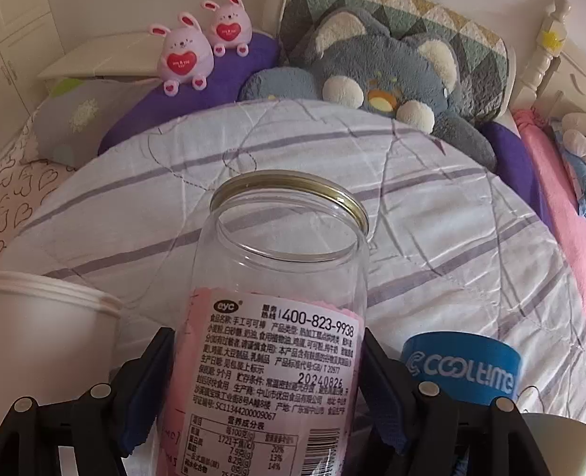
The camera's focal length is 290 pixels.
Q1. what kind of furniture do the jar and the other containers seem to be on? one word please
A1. table

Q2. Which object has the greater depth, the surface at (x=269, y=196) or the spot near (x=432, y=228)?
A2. The spot near (x=432, y=228).

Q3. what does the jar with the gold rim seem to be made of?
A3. it looks like clear plastic with a metal rim around the top.

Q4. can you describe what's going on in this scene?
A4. a clear jar with a pink printed label is in the middle, with two black gripper parts on either side of it. a white container is on the left and a blue-lidded one is on the right, around a pale marbled surface. behind that there's a grey plush toy, two small pink bunny figures and some patterned cushions or fabric.

